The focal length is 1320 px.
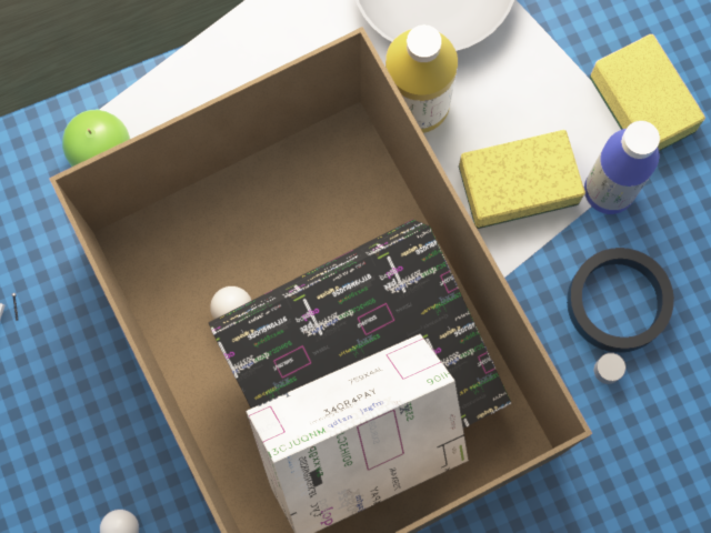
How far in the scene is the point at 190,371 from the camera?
1247 millimetres

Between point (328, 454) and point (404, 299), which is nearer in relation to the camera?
point (328, 454)

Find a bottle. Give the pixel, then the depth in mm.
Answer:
(622, 168), 1174 mm

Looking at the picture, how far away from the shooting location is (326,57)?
1.16 m

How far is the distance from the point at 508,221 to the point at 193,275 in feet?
1.01

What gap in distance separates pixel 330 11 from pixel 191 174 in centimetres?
22.7

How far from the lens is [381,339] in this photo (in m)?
1.15

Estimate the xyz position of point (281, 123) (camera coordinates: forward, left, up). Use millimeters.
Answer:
(1261, 71, 136)

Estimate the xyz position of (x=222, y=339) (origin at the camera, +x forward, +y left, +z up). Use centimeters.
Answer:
(112.8, 11.3, -6.2)

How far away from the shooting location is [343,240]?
1278mm

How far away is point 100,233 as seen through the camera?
1.28m

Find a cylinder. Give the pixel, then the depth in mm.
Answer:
(609, 369), 1231 mm

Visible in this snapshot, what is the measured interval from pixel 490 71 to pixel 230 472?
18.54 inches

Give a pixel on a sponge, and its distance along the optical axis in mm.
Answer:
(647, 91), 1276 mm

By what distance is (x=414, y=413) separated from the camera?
1064mm

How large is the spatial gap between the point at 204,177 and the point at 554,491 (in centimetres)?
44.9

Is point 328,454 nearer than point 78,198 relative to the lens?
Yes

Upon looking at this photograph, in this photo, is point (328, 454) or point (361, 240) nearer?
point (328, 454)

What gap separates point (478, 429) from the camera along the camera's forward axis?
48.58 inches

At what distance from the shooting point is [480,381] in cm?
117.6
